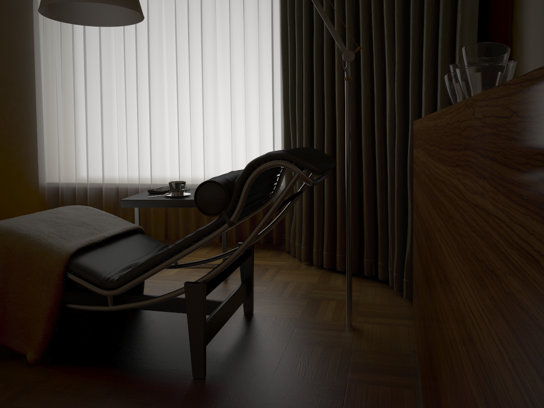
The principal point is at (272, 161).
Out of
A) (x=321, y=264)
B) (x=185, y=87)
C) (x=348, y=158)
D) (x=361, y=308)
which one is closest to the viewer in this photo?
(x=348, y=158)

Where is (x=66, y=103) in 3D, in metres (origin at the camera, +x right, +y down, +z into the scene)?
(-1.68, -0.47, 3.83)

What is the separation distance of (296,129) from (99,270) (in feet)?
5.71

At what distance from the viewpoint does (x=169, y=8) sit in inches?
140

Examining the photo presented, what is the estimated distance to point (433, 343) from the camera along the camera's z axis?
101cm

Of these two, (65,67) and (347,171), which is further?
(65,67)

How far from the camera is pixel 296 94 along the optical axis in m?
3.13

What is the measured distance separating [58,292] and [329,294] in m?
1.35

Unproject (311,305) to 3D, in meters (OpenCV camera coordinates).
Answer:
(0.20, 0.72, 2.35)

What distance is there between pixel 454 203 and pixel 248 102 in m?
2.84

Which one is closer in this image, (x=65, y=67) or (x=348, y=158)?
(x=348, y=158)

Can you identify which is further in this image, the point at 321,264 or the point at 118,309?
the point at 321,264

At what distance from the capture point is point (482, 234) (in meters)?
0.49

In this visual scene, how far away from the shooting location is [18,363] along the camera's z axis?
1.79 meters

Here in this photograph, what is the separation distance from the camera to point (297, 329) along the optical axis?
6.77 ft

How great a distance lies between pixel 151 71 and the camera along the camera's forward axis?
143 inches

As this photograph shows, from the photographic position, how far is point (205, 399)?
153cm

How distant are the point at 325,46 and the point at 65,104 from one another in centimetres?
224

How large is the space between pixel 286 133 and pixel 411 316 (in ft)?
5.09

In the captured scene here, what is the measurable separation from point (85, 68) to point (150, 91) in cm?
60

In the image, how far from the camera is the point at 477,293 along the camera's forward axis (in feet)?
1.70

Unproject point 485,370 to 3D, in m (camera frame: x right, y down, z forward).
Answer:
(0.22, 0.21, 0.48)

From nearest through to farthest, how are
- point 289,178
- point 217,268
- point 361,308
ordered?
point 217,268
point 361,308
point 289,178
